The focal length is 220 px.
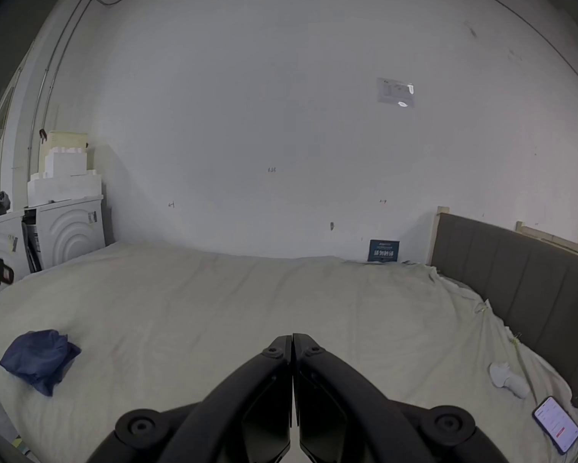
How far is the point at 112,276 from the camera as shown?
719 mm

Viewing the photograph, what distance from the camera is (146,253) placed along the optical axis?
3.426 feet

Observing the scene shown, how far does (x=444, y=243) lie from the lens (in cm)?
89.9

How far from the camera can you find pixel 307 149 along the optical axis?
108.9 cm

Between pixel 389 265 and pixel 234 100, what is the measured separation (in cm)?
124.4

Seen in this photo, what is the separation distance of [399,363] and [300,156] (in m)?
1.010

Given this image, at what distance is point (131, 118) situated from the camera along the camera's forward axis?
1154mm

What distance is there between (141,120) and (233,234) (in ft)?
3.464

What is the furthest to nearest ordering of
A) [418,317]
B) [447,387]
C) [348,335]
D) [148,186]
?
[148,186], [418,317], [348,335], [447,387]

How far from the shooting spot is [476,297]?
0.559 m

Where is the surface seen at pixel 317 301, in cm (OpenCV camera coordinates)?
(9.4, 22.8, 68.1)

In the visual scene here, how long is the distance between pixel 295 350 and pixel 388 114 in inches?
49.84

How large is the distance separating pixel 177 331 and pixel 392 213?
111.8 cm

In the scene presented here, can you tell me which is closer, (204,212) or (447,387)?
(447,387)

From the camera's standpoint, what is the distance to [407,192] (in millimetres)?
1067

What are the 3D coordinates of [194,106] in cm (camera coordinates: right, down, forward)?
(-57.6, -76.1, 110.2)

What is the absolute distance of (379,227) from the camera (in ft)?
3.681

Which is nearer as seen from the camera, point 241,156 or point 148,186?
point 241,156

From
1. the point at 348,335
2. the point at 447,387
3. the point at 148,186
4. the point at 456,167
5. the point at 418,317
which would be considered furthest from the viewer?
the point at 148,186

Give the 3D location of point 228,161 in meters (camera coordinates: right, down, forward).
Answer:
(-0.338, -0.390, 1.147)

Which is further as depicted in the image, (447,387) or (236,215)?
(236,215)

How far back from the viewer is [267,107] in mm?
1066

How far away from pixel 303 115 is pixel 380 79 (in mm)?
503
